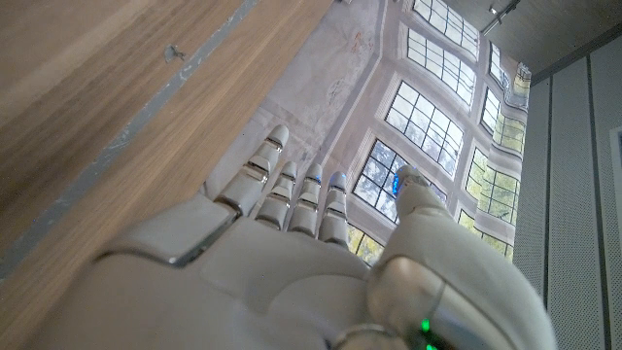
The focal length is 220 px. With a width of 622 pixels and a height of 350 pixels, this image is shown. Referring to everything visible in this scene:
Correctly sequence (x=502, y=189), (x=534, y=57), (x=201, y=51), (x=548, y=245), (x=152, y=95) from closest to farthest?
(x=152, y=95) → (x=201, y=51) → (x=502, y=189) → (x=548, y=245) → (x=534, y=57)

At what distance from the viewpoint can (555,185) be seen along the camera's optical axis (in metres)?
1.26

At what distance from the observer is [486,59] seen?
88.2 centimetres

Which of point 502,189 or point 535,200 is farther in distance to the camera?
point 535,200

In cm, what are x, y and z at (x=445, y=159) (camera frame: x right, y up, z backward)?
(39.6, 6.3, -65.6)

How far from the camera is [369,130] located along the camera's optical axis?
0.59 metres

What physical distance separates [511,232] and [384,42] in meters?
0.70

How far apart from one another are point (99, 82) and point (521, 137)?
1.18 meters

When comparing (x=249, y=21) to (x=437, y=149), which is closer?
(x=249, y=21)

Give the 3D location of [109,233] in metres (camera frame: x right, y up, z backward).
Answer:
(-0.235, -0.054, -0.246)

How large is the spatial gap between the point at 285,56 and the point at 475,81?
73.8cm

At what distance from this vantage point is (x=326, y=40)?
0.66 metres

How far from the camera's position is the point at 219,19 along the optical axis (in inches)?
9.17

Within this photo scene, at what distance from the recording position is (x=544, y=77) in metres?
1.85

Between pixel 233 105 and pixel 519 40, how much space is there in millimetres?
2459

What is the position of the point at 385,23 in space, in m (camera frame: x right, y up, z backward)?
(0.247, 0.515, -0.758)

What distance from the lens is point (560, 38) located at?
5.415 ft

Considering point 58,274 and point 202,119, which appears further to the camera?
point 202,119

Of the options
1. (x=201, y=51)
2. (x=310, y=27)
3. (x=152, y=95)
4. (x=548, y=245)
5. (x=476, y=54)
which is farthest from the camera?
(x=548, y=245)

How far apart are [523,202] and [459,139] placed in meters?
1.07

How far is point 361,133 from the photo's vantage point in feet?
1.90

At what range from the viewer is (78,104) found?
0.475 feet

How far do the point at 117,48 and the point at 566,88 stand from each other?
8.341ft
